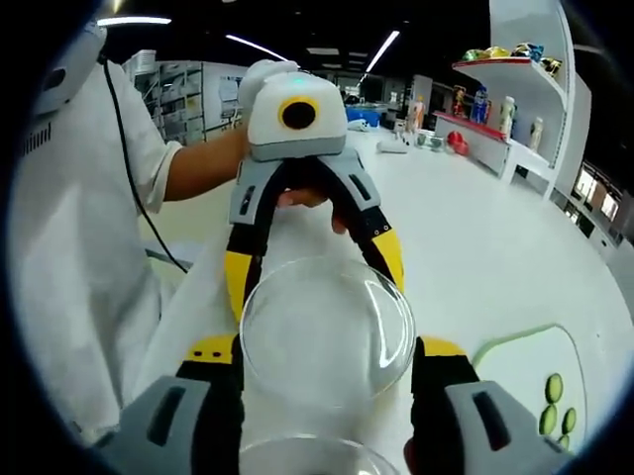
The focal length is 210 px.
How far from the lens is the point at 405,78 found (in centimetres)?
463.9

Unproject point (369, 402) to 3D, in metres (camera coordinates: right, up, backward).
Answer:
(0.024, -0.101, -0.097)

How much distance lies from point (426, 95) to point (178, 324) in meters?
7.33

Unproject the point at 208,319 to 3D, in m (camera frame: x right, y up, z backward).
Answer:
(-0.099, -0.065, -0.139)

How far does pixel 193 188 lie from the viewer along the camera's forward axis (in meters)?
0.25

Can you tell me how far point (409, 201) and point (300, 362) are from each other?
11.37 inches

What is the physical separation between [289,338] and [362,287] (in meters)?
0.06

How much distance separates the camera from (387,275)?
5.65 inches

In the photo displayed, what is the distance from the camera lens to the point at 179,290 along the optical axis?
0.508 feet

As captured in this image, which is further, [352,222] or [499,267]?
[499,267]

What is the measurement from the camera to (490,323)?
0.14 metres

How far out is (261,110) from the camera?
0.12m

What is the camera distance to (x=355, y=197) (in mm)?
155

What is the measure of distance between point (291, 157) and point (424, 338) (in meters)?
0.16

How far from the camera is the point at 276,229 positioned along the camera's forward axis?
23.7 cm

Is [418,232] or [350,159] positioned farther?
[418,232]

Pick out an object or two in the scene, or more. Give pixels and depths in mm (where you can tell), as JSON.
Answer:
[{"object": "lid", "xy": [327, 332], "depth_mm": 123}, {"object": "cutting board", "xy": [525, 372]}]

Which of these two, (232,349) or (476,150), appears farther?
(476,150)
